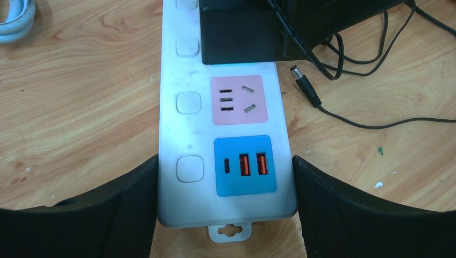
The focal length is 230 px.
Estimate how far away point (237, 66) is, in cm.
15.2
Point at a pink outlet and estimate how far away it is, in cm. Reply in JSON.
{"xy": [236, 91], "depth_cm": 14.7}
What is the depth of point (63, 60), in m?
0.188
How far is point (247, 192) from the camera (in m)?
0.126
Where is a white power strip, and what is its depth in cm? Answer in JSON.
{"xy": [227, 181], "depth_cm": 12.8}
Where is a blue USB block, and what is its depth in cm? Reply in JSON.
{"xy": [244, 160], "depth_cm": 13.2}
